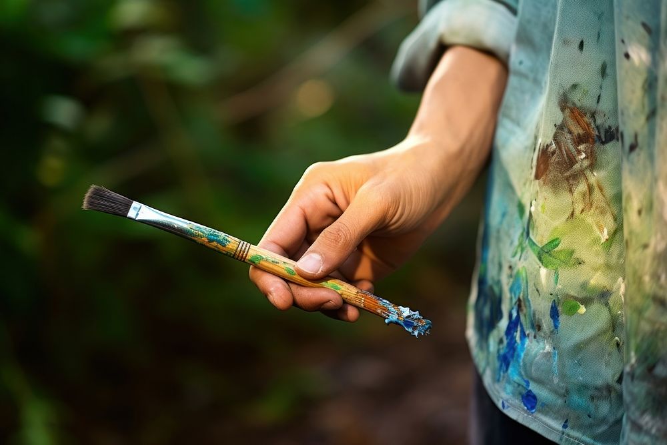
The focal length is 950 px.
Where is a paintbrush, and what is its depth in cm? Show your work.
Location: (249, 255)
Opposite edges: (87, 193), (428, 327)
Size in the image = sqrt((428 - 87)^2 + (327 - 193)^2) = 366 px
Actual size ≈ 21.5 cm
Depth = focal length * actual size / size in the image = 950 * 21.5 / 366 = 55.8 cm
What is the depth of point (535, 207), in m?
0.54
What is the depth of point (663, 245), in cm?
44.7
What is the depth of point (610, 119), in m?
0.50
